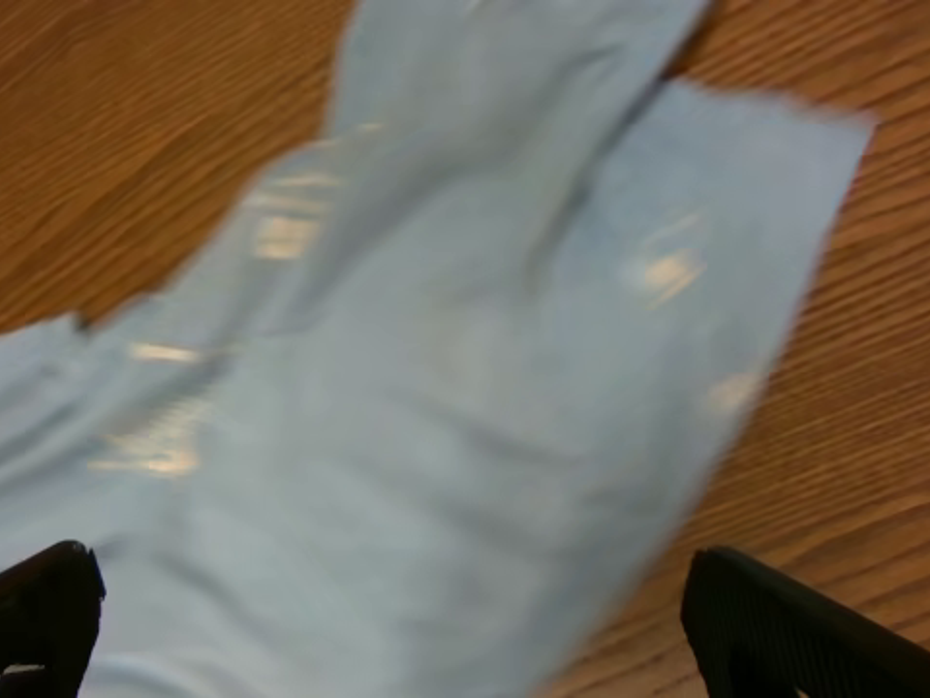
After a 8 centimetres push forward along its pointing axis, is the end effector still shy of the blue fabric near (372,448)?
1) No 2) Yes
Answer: 2
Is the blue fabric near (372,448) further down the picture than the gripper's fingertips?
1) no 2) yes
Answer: 1
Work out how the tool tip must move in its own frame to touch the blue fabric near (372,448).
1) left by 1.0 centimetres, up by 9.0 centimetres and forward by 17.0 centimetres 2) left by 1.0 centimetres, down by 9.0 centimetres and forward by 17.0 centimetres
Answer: 2
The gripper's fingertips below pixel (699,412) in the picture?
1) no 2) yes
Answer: 2
